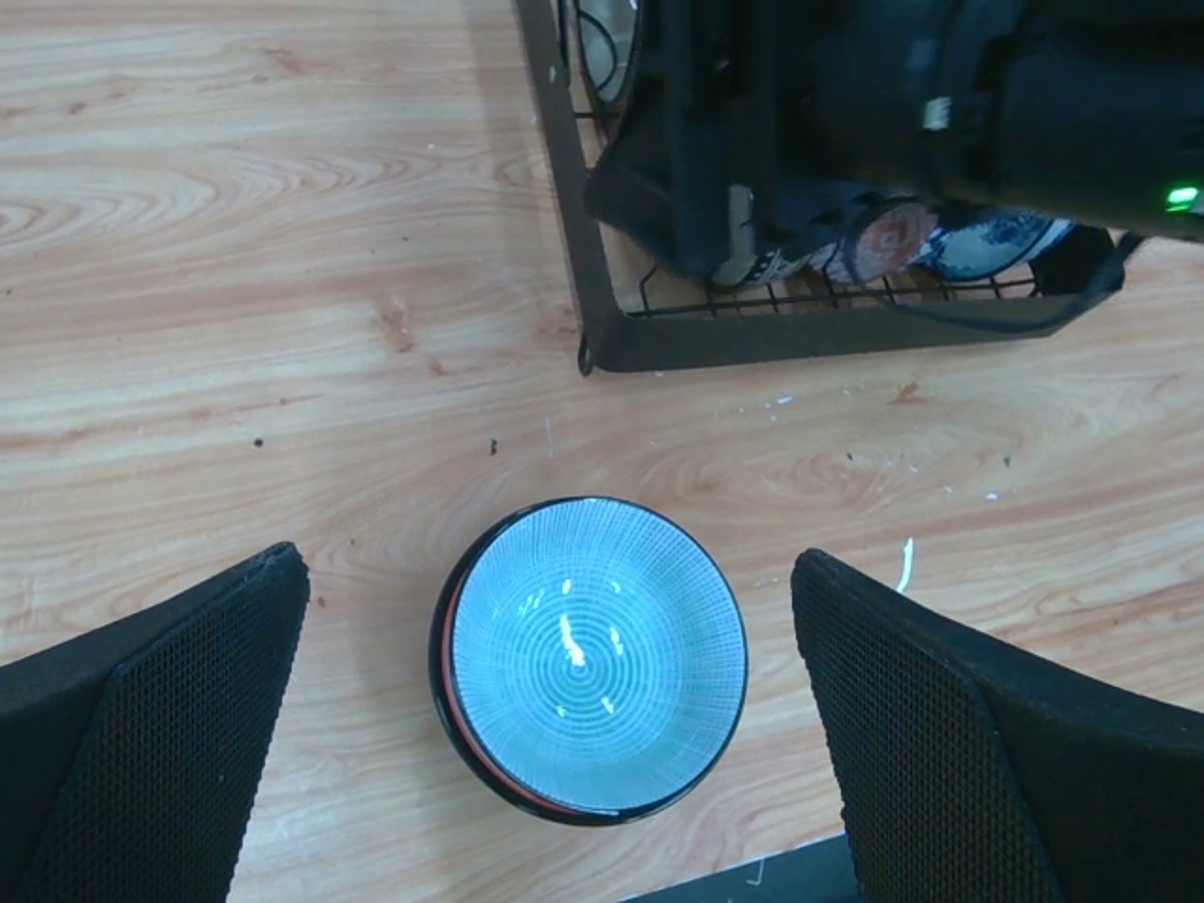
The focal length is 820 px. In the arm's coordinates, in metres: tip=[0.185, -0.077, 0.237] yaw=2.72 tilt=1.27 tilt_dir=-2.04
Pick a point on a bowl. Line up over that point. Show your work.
Bowl: at (587, 634)
Spot straight below the gripper: (481, 673)
Offset right in the picture ≈ 0.042 m
Offset up in the picture ≈ 0.020 m
Picture right, in the arm's axes = (cos(yaw), sin(yaw)) = (cos(2.72), sin(2.72)) = (-0.912, 0.409)
Picture up, in the arm's axes = (-sin(yaw), cos(yaw)) = (-0.409, -0.912)
Move = offset right · picture right + offset up · picture up = 0.042 · (-0.912, 0.409) + 0.020 · (-0.409, -0.912) = (-0.046, -0.001) m
Target = tip + move = (0.185, -0.077) + (-0.046, -0.001) = (0.139, -0.078) m
Distance to move = √((-0.046)² + (-0.001)²) = 0.046 m
Already lined up (within 0.02 m)? 0.046 ≥ 0.02, so no
